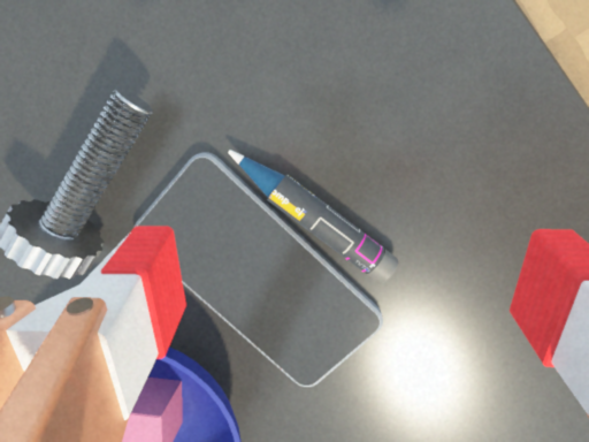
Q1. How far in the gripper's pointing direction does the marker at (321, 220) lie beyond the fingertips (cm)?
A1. about 9.4 cm

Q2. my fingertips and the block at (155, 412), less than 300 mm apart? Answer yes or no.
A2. yes

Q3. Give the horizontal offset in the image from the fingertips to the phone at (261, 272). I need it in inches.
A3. left: 1.4 in

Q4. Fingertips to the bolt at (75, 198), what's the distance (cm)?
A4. about 15.6 cm

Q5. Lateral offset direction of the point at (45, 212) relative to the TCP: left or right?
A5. left

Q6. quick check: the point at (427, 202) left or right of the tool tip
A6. right

